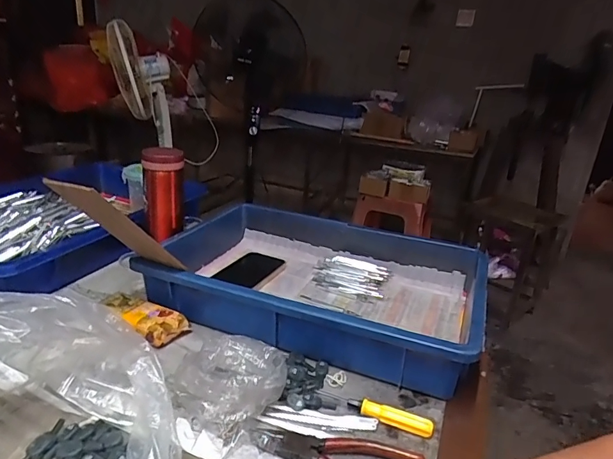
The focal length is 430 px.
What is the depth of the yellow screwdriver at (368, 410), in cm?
43.6
